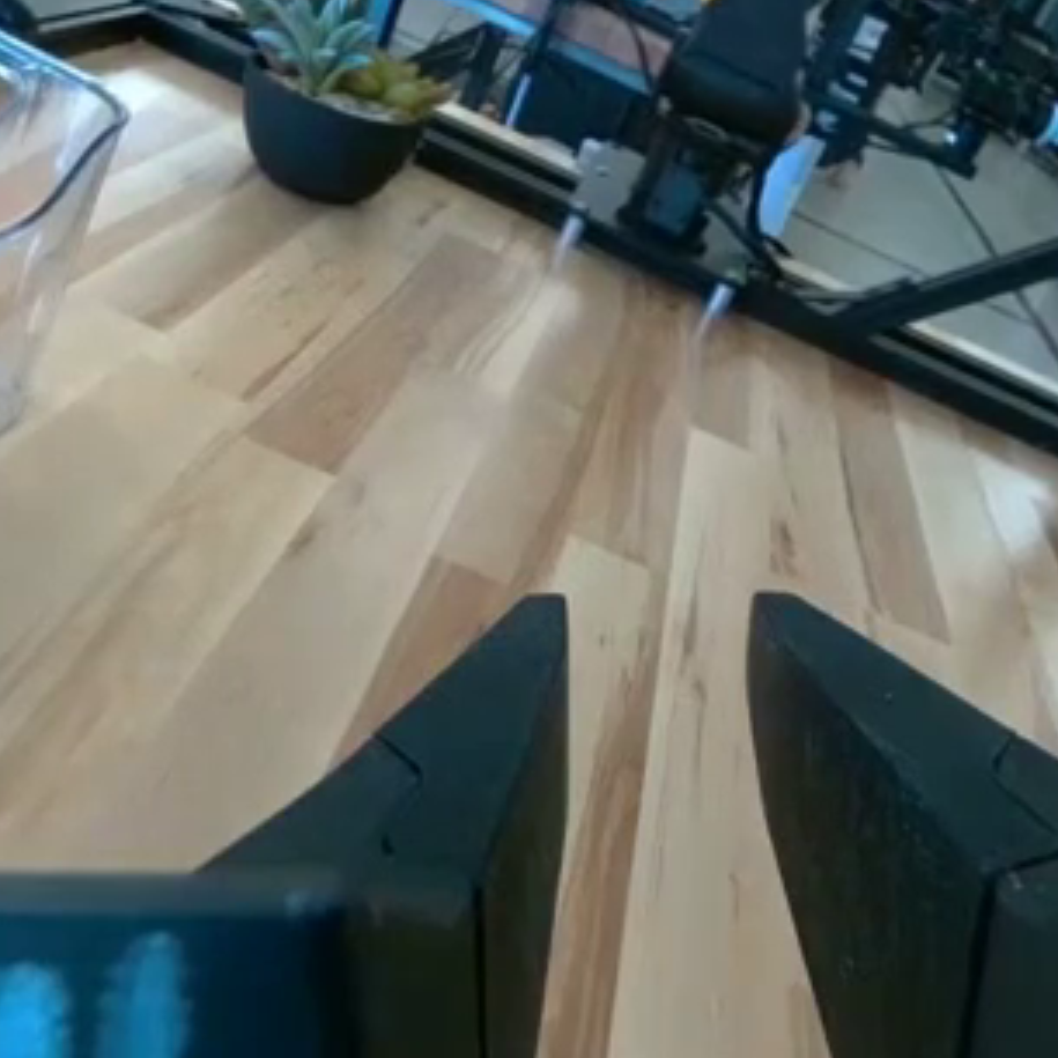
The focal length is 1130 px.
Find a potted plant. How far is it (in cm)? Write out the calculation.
Position in the image: (341, 102)
Opposite edges: (247, 121), (369, 24)
Apparent size = sqrt((369 - 247)^2 + (121 - 24)^2) = 156 px
Physical size ≈ 8.4 cm
Distance = focal length * physical size / apparent size = 1130 * 8.4 / 156 = 60.8 cm
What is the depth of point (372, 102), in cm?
62.0
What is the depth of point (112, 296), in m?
0.458
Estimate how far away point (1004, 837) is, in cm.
6.2
